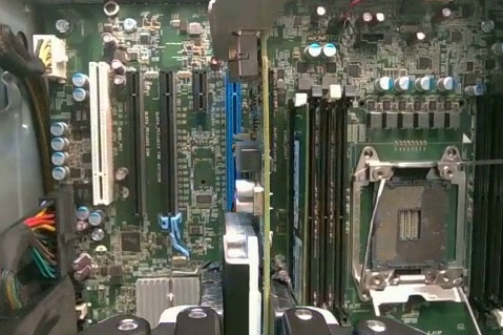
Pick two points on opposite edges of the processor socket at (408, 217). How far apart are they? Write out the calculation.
Physical size ≈ 8.7 cm
Edge pixels: (408, 162), (408, 296)
Apparent size = 296 − 162 = 134 px
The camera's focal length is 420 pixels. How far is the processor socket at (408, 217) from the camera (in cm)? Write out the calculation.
Depth = focal length × physical size ÷ apparent size = 420 × 8.7 ÷ 134 = 27.3 cm
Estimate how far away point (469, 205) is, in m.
0.27
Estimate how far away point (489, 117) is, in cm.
26.6
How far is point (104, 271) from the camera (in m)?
0.27
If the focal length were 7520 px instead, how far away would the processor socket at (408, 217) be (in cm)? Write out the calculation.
Depth = focal length × physical size ÷ apparent size = 7520 × 8.7 ÷ 134 = 488.2 cm
